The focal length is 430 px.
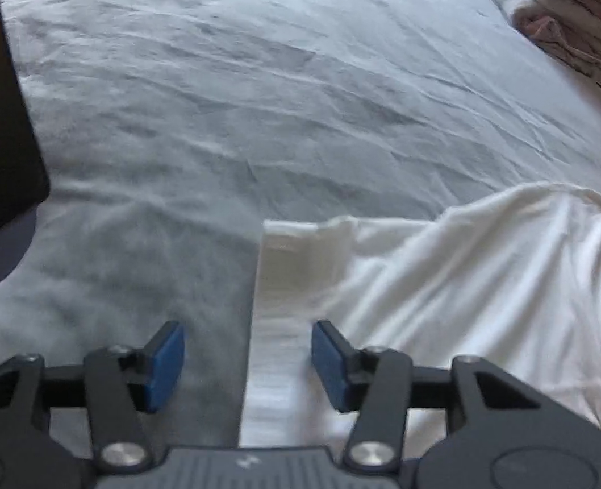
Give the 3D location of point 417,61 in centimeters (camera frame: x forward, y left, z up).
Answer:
(45.2, -14.3, 21.1)

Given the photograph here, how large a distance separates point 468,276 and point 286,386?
14.7cm

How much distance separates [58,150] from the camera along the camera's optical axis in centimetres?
20.4

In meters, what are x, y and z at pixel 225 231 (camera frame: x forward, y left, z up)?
(0.207, 0.037, 0.006)

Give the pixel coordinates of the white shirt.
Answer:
(469, 302)

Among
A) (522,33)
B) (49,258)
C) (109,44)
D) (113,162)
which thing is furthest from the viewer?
(522,33)

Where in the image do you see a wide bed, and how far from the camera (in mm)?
(253,69), 319 mm

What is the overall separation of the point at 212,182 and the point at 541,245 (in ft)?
0.826

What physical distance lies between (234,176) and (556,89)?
0.699 meters

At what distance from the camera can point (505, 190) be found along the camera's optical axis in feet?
1.056

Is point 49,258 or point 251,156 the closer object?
point 49,258

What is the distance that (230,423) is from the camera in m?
0.150

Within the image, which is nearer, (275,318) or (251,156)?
(275,318)

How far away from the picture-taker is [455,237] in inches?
9.92

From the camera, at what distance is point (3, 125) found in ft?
0.403

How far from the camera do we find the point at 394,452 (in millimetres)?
66

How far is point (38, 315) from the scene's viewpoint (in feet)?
0.495

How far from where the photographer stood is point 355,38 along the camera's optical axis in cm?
43.7
